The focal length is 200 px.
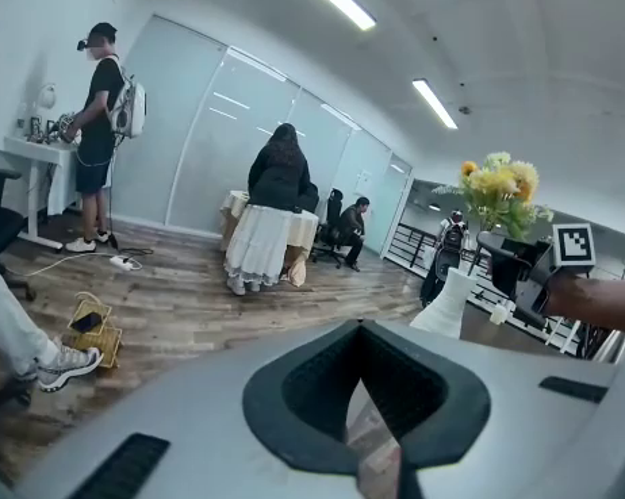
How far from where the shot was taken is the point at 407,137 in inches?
137.87

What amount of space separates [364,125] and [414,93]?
1.230 m

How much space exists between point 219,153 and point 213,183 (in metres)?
0.367

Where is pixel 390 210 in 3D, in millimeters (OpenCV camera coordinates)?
(1731, -873, 4298)

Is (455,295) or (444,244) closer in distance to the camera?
(455,295)

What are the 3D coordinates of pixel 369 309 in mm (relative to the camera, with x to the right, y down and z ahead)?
(612, 668, 2171)

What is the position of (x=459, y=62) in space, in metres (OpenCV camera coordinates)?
(1.989, -2.707, 1.734)

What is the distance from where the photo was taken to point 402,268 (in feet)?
13.891

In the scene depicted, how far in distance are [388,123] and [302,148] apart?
6.030 ft

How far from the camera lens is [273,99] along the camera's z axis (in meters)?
2.271

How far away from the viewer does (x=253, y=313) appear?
61.74 inches

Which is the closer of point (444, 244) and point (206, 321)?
point (206, 321)

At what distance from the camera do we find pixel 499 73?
4.828 feet

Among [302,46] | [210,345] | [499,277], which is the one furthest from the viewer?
[302,46]

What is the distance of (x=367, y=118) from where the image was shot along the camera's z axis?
295.3cm

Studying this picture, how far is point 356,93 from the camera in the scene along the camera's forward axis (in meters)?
2.671

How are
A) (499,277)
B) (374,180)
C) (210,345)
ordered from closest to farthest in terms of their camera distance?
(499,277), (210,345), (374,180)

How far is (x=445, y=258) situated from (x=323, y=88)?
296.6 centimetres

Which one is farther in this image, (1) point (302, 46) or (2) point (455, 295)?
(1) point (302, 46)

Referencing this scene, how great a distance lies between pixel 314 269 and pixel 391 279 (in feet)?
4.780

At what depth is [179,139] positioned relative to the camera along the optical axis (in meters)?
2.038

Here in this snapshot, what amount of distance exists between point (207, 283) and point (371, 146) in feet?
10.528

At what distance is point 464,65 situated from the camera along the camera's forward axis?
1.728 m
